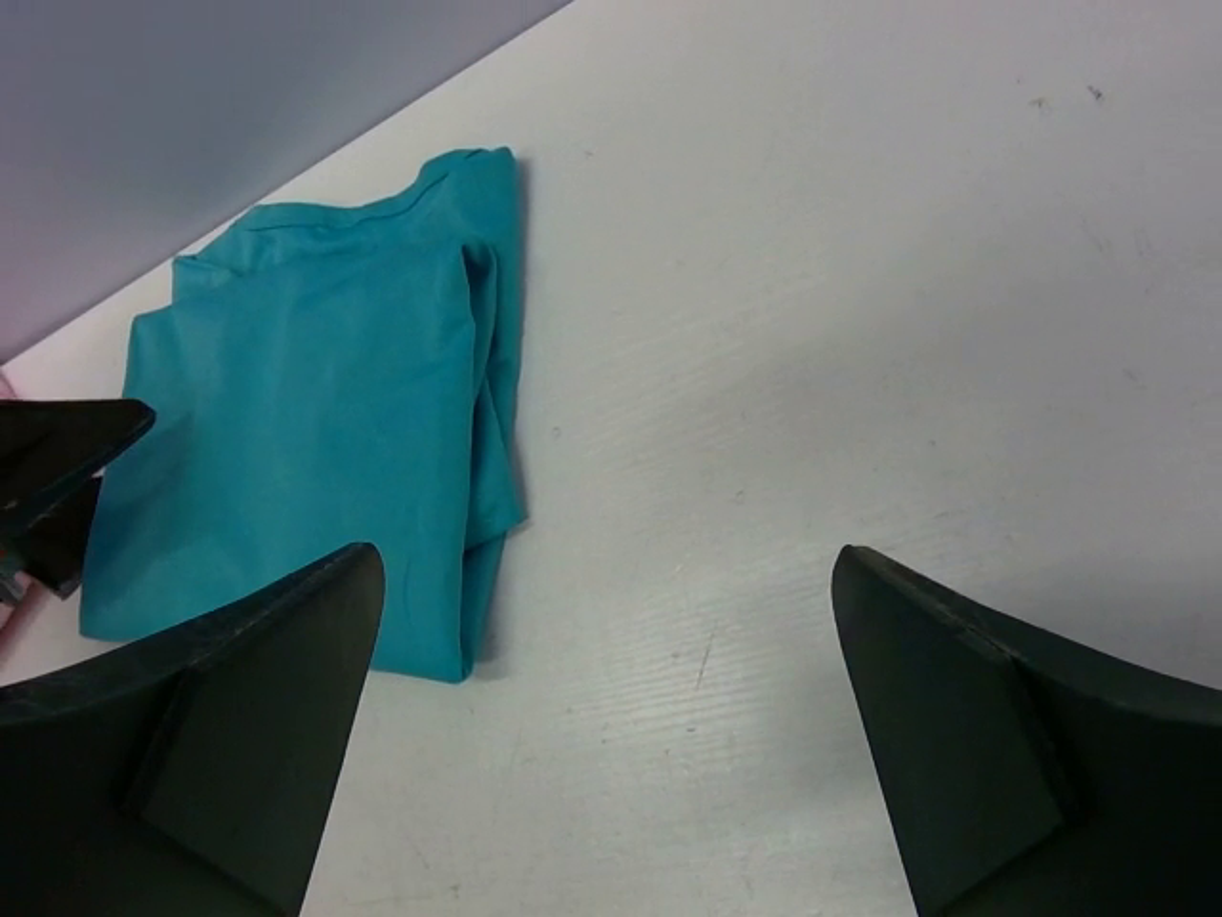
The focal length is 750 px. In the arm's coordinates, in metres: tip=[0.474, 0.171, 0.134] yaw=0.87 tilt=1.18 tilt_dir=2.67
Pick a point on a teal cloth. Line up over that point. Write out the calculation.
Teal cloth: at (325, 371)
Where the gripper would land: (770, 605)
Offset right in the image: about -0.195 m
Offset up in the image: about 0.110 m
Image right, in the arm's axes = (cos(yaw), sin(yaw)) = (cos(0.87), sin(0.87)) = (0.645, 0.764)
Image up, in the arm's axes = (-sin(yaw), cos(yaw)) = (-0.764, 0.645)
Move = offset right * image right + offset up * image up = -0.195 * (0.645, 0.764) + 0.110 * (-0.764, 0.645) = (-0.210, -0.078) m
New position = tip + move = (0.474, 0.171) + (-0.210, -0.078) = (0.264, 0.093) m
Length of the move = sqrt((-0.210)^2 + (-0.078)^2) = 0.224 m
Lined up already (within 0.02 m)? 0.224 >= 0.02, so no
